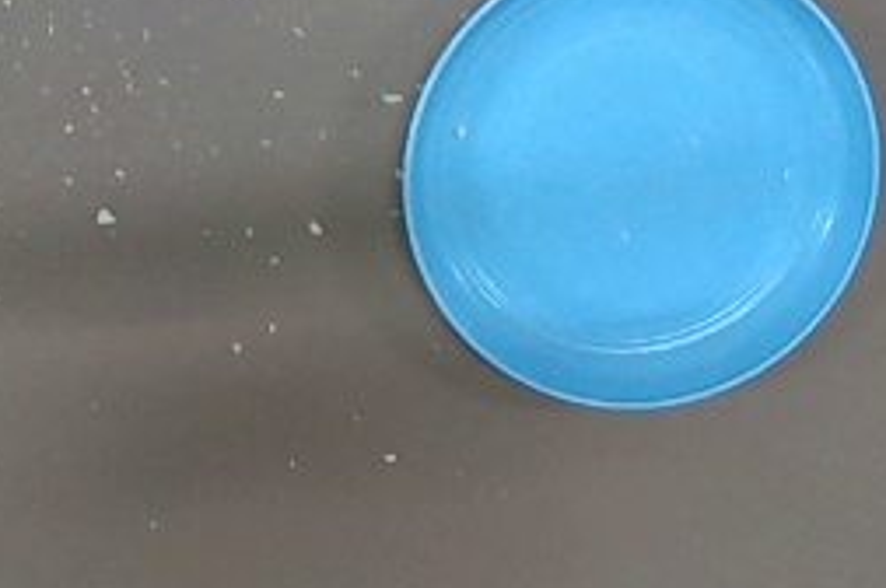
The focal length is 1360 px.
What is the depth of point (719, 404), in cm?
60.7
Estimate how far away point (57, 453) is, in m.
0.598
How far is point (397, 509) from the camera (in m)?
0.609
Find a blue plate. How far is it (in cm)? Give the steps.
Pixel: (642, 141)
Edges: (404, 175), (877, 175)
Span in pixels = 877 - 404 = 473 px
Physical span ≈ 19.9 cm
Depth = focal length · physical span / span in pixels = 1360 · 19.9 / 473 = 57.2 cm
